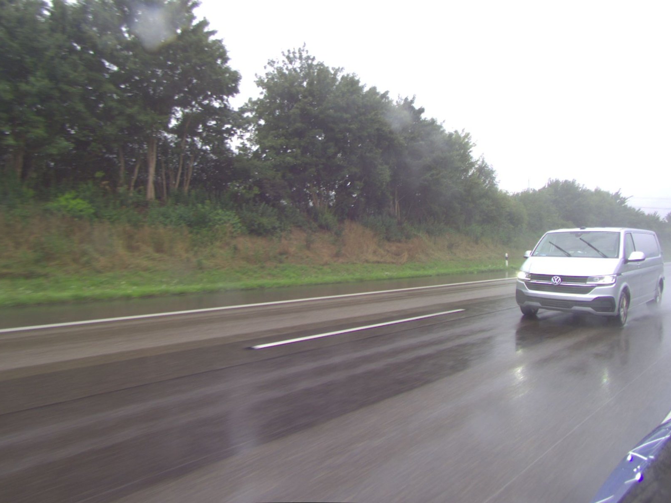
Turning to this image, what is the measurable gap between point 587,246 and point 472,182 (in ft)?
92.6

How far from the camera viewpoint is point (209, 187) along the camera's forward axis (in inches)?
996

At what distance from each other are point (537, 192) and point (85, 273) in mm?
49058

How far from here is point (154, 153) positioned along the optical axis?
73.1 ft

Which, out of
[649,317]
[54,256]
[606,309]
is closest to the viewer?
[606,309]

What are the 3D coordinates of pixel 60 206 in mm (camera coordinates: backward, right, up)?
(-15269, -10556, 1660)

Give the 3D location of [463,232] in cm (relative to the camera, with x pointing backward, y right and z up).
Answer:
(-3714, 1112, 157)

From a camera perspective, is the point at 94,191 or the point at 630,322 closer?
the point at 630,322

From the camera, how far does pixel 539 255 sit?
9067mm

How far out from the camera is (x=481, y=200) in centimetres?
3785

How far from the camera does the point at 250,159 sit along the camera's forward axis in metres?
22.6

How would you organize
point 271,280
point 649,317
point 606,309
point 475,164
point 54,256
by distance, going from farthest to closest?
point 475,164 → point 271,280 → point 54,256 → point 649,317 → point 606,309

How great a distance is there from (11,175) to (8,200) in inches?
82.8

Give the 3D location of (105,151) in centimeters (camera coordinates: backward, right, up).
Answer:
(-1875, -1075, 450)

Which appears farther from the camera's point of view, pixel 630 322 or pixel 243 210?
pixel 243 210

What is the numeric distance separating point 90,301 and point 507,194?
131 feet

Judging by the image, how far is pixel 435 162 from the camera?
1300 inches

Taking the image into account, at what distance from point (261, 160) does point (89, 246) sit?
12.0 m

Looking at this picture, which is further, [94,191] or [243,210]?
[243,210]

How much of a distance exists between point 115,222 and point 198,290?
578 centimetres

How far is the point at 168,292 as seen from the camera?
42.6 feet

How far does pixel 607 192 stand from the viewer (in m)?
68.4

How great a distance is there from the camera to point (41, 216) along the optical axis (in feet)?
49.7
